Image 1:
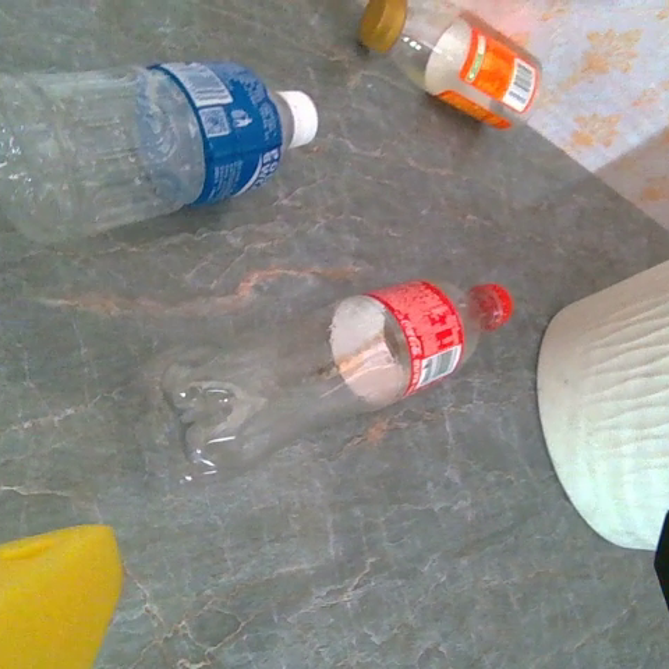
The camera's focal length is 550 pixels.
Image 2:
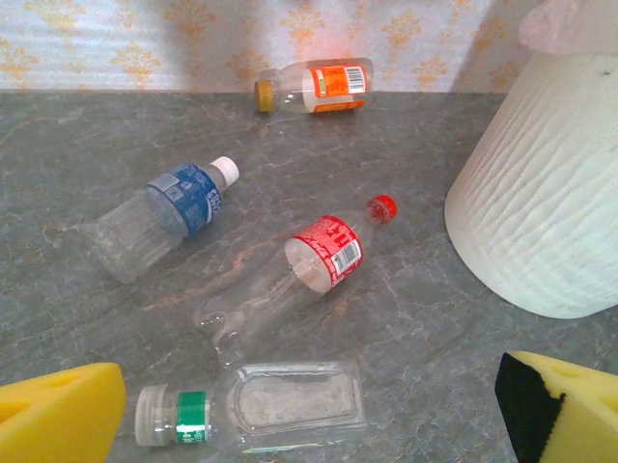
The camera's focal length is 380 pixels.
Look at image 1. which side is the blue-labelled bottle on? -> Left
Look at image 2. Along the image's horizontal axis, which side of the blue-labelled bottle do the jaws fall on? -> Right
